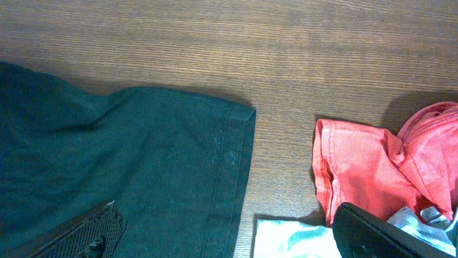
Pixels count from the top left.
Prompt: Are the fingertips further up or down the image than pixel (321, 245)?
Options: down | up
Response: up

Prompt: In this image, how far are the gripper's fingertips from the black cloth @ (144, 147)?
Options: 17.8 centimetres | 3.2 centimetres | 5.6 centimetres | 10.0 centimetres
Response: 17.8 centimetres

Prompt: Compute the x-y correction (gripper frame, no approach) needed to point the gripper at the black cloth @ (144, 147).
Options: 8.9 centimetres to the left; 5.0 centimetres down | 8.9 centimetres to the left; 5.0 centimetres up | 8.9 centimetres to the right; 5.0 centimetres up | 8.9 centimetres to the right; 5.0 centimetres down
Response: 8.9 centimetres to the left; 5.0 centimetres down

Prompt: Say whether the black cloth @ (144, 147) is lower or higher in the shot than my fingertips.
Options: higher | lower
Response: higher

